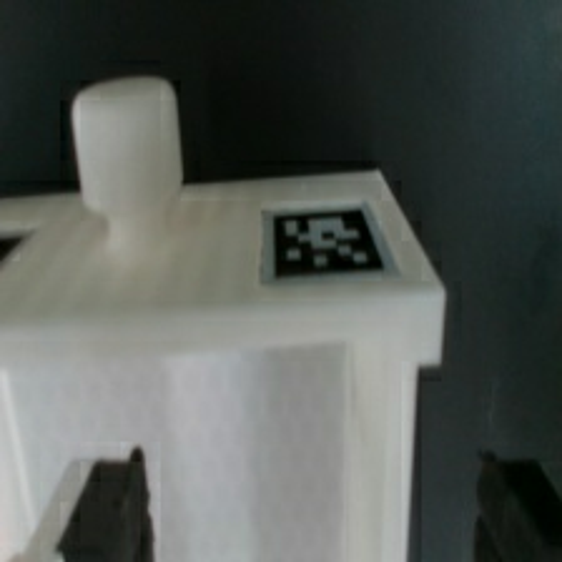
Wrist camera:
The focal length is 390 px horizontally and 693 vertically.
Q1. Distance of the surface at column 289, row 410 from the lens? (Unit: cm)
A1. 11.8 centimeters or so.

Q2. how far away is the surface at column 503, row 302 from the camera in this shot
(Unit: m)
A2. Looks like 0.113 meters.

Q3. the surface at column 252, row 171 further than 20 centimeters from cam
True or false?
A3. False

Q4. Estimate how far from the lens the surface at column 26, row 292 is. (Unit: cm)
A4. Approximately 6.2 centimeters.

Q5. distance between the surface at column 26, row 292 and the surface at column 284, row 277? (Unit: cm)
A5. I get 4.0 centimeters.

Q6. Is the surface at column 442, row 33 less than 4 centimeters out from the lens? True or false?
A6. False

